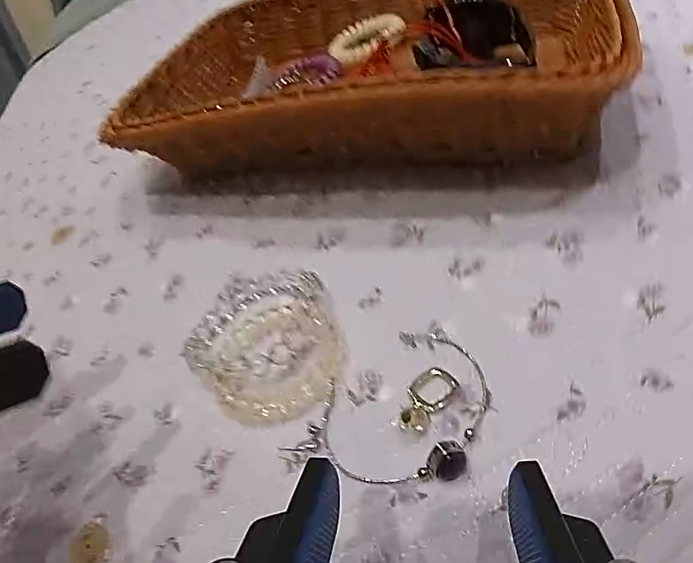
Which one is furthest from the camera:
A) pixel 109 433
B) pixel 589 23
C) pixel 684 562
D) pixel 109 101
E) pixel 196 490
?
pixel 109 101

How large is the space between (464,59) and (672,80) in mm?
123

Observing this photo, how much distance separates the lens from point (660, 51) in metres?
0.271

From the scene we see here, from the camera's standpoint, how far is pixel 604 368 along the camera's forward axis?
152 mm

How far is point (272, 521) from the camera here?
0.094 m

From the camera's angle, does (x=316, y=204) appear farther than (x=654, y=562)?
Yes

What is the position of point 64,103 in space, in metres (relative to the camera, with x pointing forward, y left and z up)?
(0.548, 0.346, 0.220)

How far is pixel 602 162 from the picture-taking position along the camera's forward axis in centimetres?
21.9

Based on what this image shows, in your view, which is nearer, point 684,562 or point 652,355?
point 684,562

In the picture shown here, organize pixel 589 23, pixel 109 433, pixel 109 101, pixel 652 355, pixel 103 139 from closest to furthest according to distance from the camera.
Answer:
pixel 652 355 < pixel 109 433 < pixel 589 23 < pixel 103 139 < pixel 109 101

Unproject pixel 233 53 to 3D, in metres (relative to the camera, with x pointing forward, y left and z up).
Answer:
(0.373, 0.090, 0.176)

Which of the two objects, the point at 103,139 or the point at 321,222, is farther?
the point at 103,139

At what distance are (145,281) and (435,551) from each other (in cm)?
19.6

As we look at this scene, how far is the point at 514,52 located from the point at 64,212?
1.048ft

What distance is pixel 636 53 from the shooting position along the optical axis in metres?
0.171

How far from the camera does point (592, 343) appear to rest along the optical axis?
0.160m

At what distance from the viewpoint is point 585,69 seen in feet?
0.555

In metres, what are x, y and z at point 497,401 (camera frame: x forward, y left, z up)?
(0.159, -0.048, -0.038)

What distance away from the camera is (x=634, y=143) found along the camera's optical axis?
221mm

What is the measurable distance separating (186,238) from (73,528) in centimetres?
15.6

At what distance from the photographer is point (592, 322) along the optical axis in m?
0.165

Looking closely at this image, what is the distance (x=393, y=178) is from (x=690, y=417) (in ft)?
0.575

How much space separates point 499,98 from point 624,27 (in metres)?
0.076
